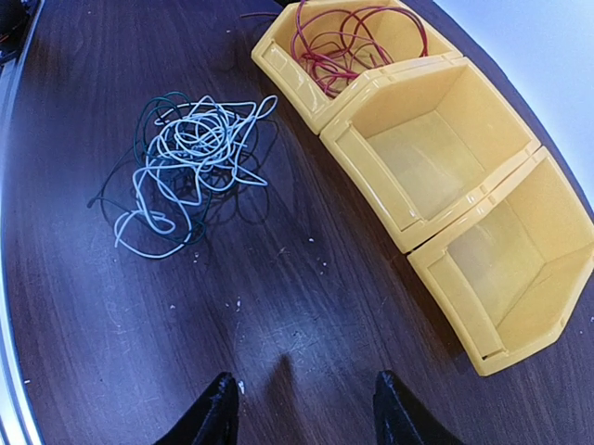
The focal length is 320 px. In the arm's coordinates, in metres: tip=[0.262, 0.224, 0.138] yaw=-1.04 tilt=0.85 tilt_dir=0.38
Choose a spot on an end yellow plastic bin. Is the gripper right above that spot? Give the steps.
End yellow plastic bin: pixel (506, 273)
Spot straight below the gripper: (276, 370)
Offset right in the image ≈ 0.223 m
Offset up in the image ≈ 0.071 m
Image right, in the arm's axes = (cos(yaw), sin(yaw)) = (cos(-1.04), sin(-1.04)) = (0.506, -0.862)
Image up, in the arm's axes = (-sin(yaw), cos(yaw)) = (0.862, 0.506)
Move = offset right × image right + offset up × image up = 0.223 × (0.506, -0.862) + 0.071 × (0.862, 0.506) = (0.174, -0.156) m
Target = tip + move = (0.262, 0.224) + (0.174, -0.156) = (0.436, 0.068) m
Length of the move = √(0.174² + (-0.156)²) = 0.234 m
Lined up (within 0.02 m)? 0.234 ≥ 0.02, so no
